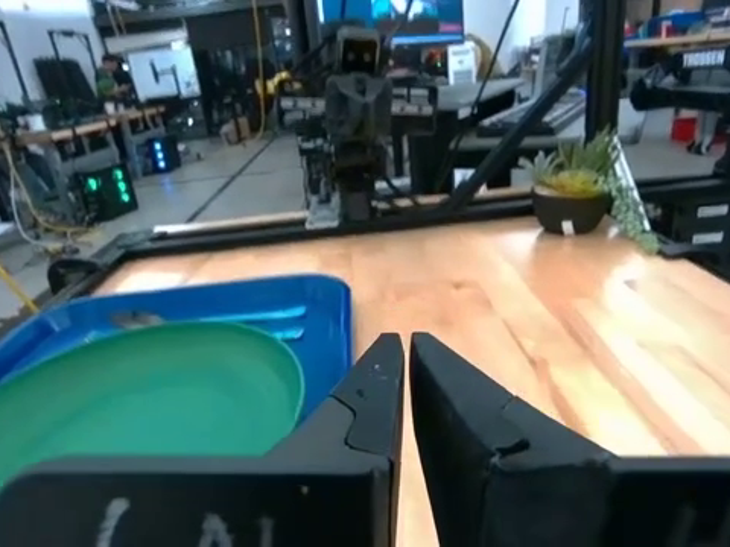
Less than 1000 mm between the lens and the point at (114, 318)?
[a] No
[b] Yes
[b] Yes
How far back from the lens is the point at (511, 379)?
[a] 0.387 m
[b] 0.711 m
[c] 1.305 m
[a] 0.387 m
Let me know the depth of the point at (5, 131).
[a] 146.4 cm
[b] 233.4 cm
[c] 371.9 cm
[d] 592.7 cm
[c] 371.9 cm
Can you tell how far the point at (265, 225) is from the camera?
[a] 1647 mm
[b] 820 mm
[b] 820 mm
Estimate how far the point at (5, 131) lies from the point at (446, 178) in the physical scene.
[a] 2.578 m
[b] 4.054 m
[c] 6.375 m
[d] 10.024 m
[b] 4.054 m
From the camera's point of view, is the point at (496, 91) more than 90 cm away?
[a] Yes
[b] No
[a] Yes
